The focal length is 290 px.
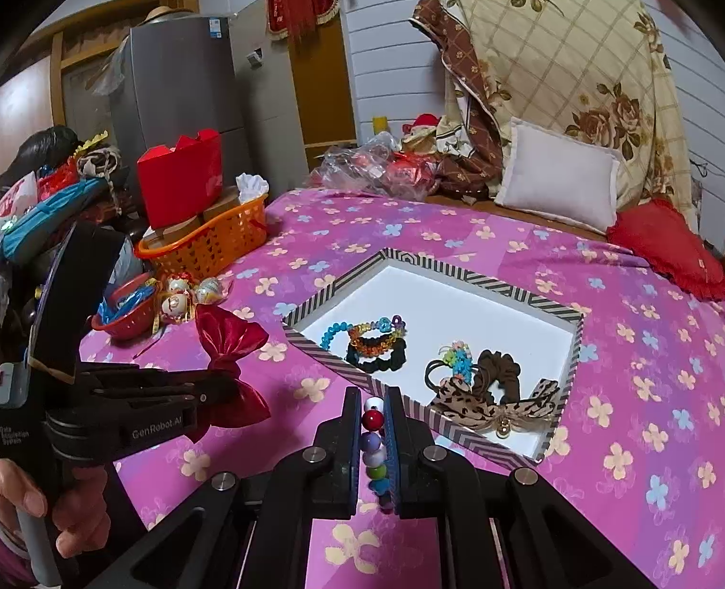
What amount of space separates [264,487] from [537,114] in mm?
1179

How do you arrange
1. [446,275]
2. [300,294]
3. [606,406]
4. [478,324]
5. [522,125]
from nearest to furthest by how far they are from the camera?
[606,406]
[478,324]
[446,275]
[300,294]
[522,125]

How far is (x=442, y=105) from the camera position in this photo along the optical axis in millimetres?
978

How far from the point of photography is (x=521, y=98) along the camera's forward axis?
0.752 m

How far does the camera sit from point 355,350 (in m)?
0.333

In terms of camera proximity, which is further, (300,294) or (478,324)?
(300,294)

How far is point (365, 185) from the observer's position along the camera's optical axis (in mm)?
938

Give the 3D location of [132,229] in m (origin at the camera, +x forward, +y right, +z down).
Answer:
(0.972, -0.993, -0.312)

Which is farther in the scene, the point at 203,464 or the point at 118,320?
the point at 118,320

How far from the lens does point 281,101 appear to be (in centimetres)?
133.7

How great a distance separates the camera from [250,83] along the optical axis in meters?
1.349

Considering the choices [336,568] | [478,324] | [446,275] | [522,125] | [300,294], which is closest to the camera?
[336,568]

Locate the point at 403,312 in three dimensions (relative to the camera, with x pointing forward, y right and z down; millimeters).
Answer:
(402, 57, 24)

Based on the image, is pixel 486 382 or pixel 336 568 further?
pixel 486 382

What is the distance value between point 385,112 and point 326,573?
1.417 metres

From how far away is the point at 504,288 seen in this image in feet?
1.230

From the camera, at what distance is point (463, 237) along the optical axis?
58.2cm

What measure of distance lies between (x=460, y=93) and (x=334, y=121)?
26.67 inches

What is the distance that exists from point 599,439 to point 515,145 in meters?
0.965

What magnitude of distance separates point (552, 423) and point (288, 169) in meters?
1.722

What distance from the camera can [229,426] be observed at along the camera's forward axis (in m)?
0.191

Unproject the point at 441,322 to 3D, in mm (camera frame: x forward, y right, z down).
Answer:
(376, 104, 36)

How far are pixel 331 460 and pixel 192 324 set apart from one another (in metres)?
0.470
